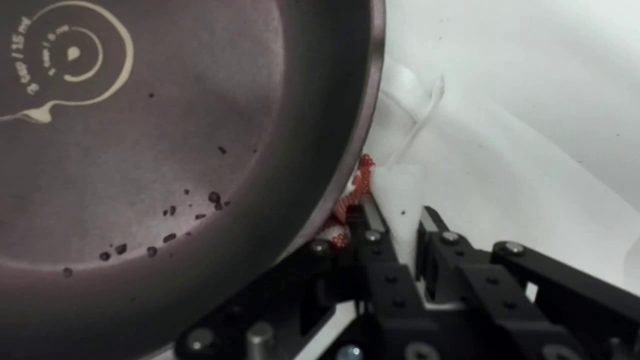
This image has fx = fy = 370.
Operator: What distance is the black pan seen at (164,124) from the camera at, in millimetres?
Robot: Approx. 201 millimetres
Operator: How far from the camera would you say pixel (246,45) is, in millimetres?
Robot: Approx. 205 millimetres
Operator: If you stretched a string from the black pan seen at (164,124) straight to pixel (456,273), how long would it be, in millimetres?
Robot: Approx. 167 millimetres
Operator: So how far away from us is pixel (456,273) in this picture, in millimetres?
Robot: Approx. 106 millimetres
